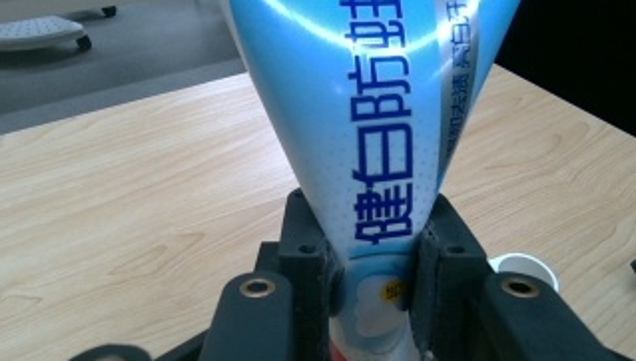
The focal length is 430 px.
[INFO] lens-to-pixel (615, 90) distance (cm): 59.7
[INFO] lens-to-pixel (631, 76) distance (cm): 57.1
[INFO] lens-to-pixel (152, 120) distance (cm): 38.7
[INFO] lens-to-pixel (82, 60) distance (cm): 176.1
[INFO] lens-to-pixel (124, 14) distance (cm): 211.9
